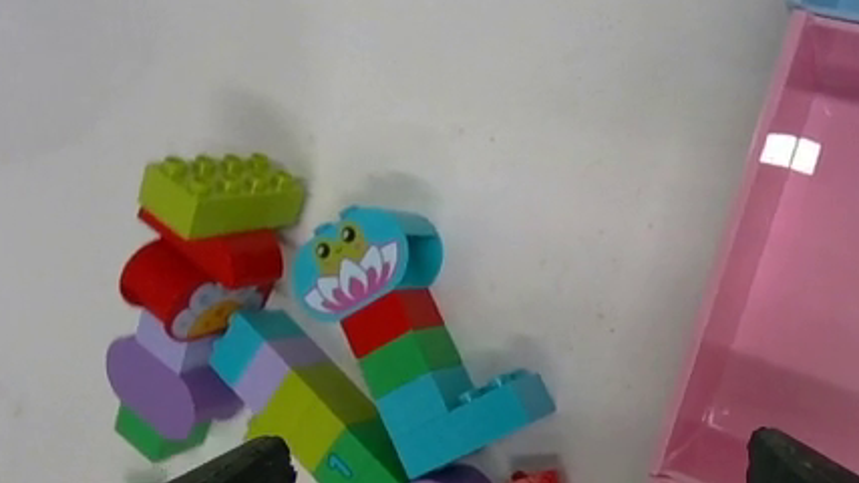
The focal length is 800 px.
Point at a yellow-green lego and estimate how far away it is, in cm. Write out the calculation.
Pixel: (208, 196)
Endpoints: (139, 200), (304, 190)
Size in the image = √((304 − 139)² + (200 − 190)²) = 165 px
Actual size ≈ 7.1 cm
Distance = focal length × actual size ÷ size in the image = 800 × 7.1 ÷ 165 = 34.4 cm
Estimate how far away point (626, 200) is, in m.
0.330
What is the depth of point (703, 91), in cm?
31.5
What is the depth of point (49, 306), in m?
0.459
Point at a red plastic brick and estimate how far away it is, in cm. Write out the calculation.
Pixel: (409, 310)
Endpoints: (347, 336), (436, 302)
Size in the image = √((436 − 347)² + (336 − 302)²) = 95 px
Actual size ≈ 4.2 cm
Distance = focal length × actual size ÷ size in the image = 800 × 4.2 ÷ 95 = 35.4 cm
